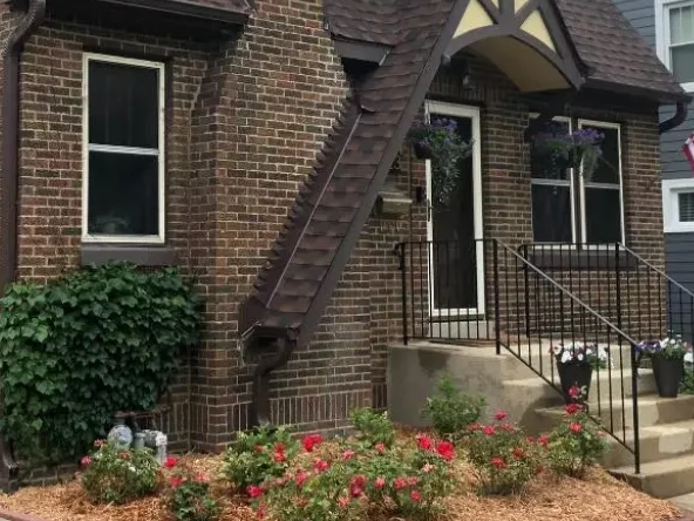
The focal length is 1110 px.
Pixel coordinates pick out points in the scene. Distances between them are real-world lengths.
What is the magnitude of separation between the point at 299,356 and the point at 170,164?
1.93 metres

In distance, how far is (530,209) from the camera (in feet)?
39.5

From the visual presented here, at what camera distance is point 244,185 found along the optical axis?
911cm

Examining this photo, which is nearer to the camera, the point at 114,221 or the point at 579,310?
the point at 114,221

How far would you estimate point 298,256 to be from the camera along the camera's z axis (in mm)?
9067

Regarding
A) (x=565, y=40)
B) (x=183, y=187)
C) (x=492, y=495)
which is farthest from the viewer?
(x=565, y=40)

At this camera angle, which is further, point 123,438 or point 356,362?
point 356,362

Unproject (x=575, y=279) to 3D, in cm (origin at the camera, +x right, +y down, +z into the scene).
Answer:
(256, 22, 1247)

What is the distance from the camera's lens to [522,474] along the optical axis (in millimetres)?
7662

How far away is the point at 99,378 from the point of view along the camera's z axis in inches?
324

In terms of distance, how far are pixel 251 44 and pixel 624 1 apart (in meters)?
11.7

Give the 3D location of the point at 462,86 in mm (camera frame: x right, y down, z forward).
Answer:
(1184, -1787, 11371)

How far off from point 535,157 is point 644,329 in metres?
2.57

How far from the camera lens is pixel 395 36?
33.5 ft

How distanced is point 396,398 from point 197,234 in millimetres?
2656

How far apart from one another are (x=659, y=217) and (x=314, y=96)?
5891mm

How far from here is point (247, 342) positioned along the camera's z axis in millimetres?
8995

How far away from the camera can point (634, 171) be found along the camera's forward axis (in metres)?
13.5

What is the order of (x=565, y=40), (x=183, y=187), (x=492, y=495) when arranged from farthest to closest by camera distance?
(x=565, y=40) > (x=183, y=187) > (x=492, y=495)

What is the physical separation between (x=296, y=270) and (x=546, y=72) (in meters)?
3.89

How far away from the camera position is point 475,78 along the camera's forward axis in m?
11.5

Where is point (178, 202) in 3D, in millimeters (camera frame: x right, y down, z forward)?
(-1395, -481, 9177)
